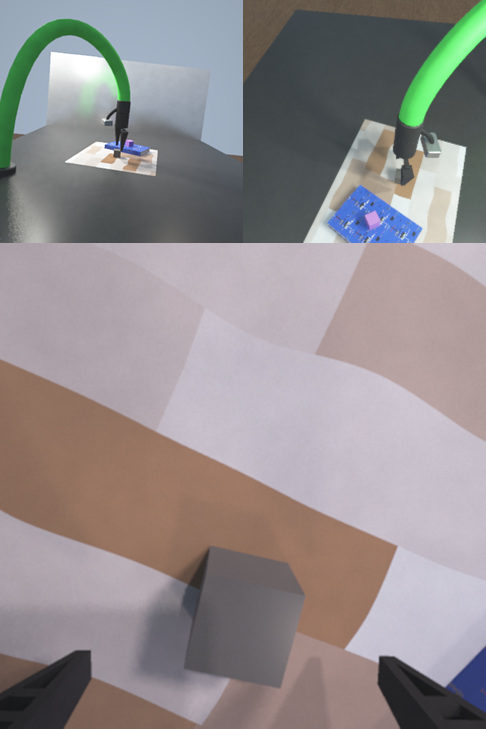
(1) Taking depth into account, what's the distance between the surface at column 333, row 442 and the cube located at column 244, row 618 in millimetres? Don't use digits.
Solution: seventy-one millimetres
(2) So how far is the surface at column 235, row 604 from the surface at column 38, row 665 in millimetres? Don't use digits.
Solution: ninety-two millimetres
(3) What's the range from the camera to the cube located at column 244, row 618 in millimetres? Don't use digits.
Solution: one hundred ten millimetres
